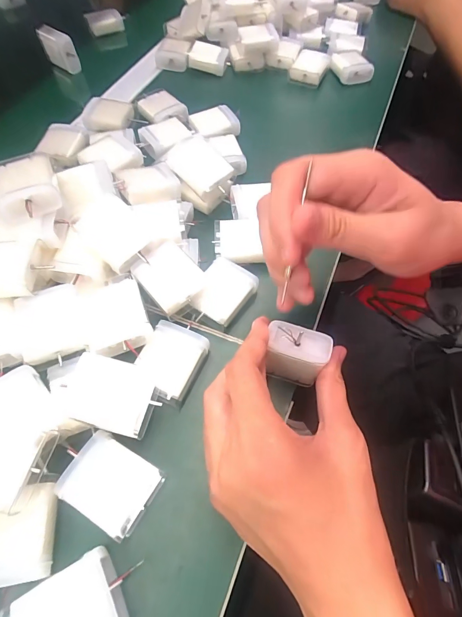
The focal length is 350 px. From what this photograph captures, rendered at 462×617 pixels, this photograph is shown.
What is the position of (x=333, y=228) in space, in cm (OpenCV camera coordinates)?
(5.3, -4.1, 17.9)

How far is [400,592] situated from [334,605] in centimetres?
3.2

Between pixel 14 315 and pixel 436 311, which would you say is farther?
pixel 436 311

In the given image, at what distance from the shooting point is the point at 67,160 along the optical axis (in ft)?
1.162

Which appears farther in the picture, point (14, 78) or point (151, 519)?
point (14, 78)

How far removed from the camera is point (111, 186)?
0.943 feet

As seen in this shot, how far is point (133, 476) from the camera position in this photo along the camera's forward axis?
0.205 meters

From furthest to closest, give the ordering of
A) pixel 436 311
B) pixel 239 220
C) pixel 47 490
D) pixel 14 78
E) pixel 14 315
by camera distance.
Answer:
pixel 14 78, pixel 239 220, pixel 436 311, pixel 14 315, pixel 47 490

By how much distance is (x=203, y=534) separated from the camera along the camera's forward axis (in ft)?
0.683

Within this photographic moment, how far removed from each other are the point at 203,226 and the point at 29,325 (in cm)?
16.2

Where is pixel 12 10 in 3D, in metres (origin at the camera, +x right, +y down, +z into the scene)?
(-0.383, -0.523, 0.607)

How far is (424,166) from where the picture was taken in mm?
588

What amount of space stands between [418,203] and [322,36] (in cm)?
44.7

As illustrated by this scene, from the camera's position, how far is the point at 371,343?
458 mm

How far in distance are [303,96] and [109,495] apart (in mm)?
495

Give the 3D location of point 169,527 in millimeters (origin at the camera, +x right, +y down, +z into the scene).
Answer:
(-37, 132, 209)

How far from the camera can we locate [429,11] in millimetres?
505

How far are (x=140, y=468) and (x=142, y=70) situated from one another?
505mm

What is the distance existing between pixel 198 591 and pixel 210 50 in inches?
22.37

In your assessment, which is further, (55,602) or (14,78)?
(14,78)

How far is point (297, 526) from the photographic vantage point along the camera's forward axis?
0.519 feet

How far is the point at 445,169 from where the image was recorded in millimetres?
586

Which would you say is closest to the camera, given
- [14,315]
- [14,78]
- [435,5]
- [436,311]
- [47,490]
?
[47,490]
